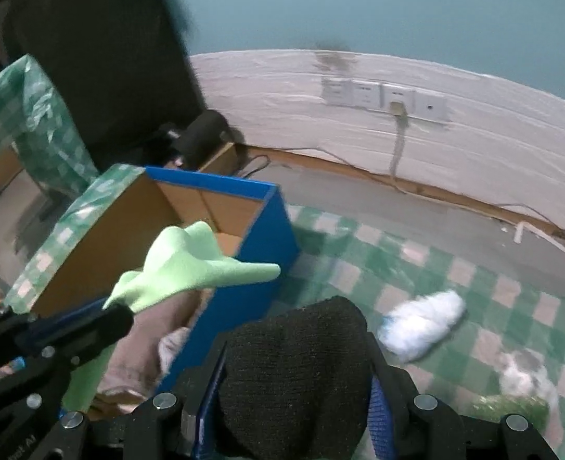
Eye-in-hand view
Would you say the point at (335, 418) is behind the point at (342, 128), depth-wise, from the camera's view?
(A) Yes
(B) No
B
What depth does the camera see the point at (208, 216) at?
(A) 0.440m
(B) 0.267m
(C) 0.162m
A
Determine whether the point at (434, 10) is positioned at a distance of less than 0.93m from the camera.
(A) No
(B) Yes
B
Which one's further back, the point at (89, 175) or the point at (155, 28)?
(A) the point at (89, 175)
(B) the point at (155, 28)
B
What is the distance between the point at (89, 175) and the point at (342, 128), measured point to point?
(A) 0.704m
(B) 1.144m
(C) 1.862m
A
What's the camera depth reading for the point at (531, 129)?
(A) 0.329m
(B) 0.189m
(C) 0.573m
(D) 0.108m
C
Kindly provide the distance between the point at (434, 10) and the point at (155, 28).
(A) 0.802m
(B) 1.362m
A
Length of the straight line joining the point at (208, 216) and the point at (531, 129)?
(A) 0.745m
(B) 0.165m
(C) 0.451m
(D) 0.272m
A
